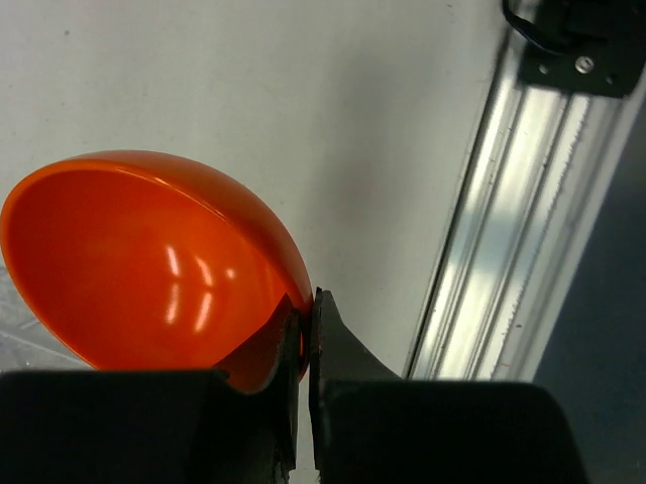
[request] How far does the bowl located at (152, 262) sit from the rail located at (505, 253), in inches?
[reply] Close to 9.6 inches.
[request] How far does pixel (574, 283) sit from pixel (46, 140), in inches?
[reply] Close to 18.8 inches.
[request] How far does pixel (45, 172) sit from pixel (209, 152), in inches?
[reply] Close to 9.1 inches.
